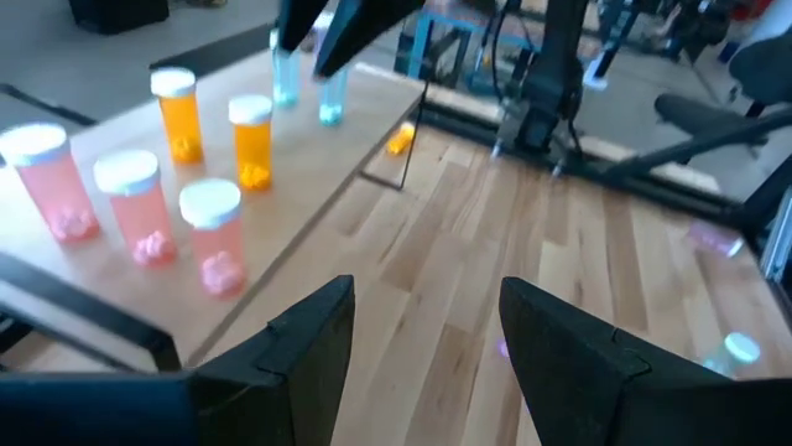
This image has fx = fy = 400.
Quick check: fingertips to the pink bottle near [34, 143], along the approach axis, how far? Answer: Around 0.096 meters.
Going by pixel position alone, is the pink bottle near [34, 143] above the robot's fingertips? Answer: Yes.
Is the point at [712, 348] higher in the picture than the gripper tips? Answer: No.
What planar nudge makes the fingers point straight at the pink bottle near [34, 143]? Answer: 0.187 meters to the left / 0.028 meters up.
